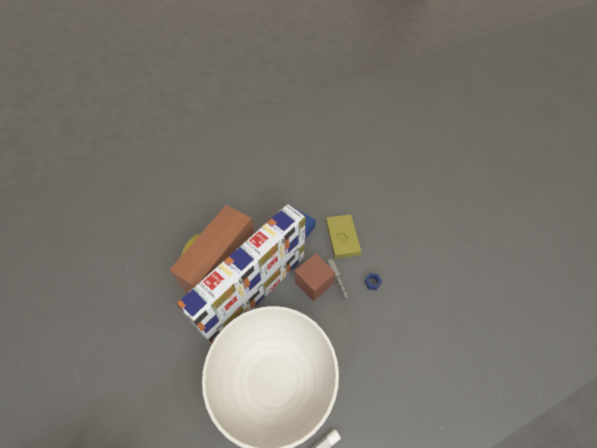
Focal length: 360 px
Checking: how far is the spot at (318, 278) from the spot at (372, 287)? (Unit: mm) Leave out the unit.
77
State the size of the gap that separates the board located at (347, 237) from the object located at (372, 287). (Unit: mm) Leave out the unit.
32
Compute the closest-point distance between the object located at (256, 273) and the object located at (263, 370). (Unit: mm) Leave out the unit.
10
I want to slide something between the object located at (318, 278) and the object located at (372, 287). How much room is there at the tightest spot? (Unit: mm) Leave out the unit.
41
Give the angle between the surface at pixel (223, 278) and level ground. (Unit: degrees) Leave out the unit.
0
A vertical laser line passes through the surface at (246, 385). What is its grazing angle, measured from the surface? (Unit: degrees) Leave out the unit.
79
